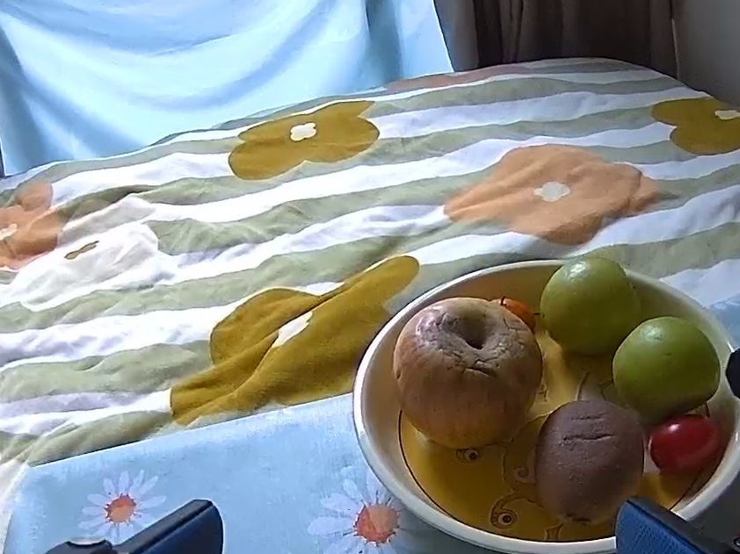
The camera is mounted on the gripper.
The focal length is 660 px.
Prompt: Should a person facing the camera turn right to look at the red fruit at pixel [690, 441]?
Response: no

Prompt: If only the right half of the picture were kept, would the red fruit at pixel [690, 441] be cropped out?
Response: no

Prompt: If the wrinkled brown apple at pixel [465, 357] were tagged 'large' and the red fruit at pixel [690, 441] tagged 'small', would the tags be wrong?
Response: no

